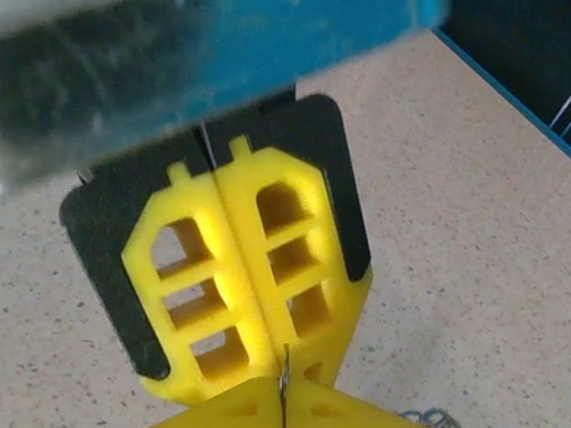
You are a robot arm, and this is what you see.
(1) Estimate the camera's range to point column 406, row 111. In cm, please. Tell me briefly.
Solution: It's about 58cm away.
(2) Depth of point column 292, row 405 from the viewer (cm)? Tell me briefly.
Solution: I'd say 8cm.
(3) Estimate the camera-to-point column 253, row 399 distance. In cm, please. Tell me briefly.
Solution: Looks like 8cm.
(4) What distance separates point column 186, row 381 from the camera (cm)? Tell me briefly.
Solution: Roughly 11cm from the viewpoint.
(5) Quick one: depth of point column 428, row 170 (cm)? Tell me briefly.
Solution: Point column 428, row 170 sits about 52cm away.
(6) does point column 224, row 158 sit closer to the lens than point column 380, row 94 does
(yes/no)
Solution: yes
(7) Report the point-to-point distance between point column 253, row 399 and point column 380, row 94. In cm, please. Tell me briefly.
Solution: That's roughly 54cm.
